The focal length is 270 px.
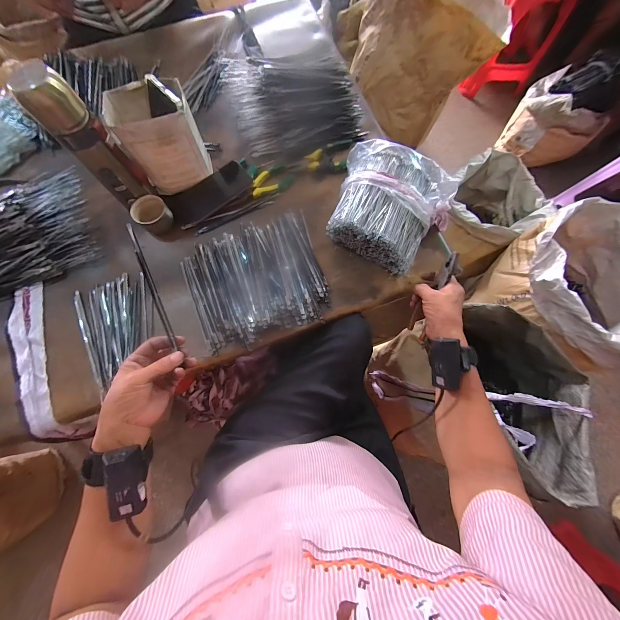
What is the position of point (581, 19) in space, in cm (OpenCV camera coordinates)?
(134.3, -143.6, 131.8)

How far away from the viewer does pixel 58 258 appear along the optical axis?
0.49 m

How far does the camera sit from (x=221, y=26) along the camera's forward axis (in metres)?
0.68

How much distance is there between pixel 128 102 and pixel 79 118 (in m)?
0.11

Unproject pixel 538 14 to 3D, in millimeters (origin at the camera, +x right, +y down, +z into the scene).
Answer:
(1171, -1518, 1368)

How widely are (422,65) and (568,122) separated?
2.496 ft

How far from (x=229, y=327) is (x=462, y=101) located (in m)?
1.72

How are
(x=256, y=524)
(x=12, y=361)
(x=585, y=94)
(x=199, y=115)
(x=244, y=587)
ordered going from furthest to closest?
(x=585, y=94) → (x=199, y=115) → (x=12, y=361) → (x=256, y=524) → (x=244, y=587)

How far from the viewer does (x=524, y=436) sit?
1.886 ft

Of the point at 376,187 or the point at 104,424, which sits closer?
the point at 104,424

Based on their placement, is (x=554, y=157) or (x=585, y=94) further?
(x=554, y=157)

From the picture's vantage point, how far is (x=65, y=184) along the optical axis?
1.738 feet

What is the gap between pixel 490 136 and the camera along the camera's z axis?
1.54 m

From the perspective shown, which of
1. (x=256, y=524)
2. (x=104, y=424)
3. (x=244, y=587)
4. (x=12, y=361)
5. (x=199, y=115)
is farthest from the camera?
(x=199, y=115)

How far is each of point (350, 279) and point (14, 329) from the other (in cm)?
60.9

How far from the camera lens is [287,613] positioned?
17.7cm

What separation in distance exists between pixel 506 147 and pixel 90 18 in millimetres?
1666

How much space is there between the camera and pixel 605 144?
127.4 centimetres

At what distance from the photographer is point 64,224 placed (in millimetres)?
486

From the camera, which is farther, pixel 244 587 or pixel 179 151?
pixel 179 151

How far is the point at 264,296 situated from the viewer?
1.553ft

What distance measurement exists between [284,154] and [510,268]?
62.1 centimetres

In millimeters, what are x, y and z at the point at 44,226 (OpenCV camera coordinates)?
(-479, -151, 481)
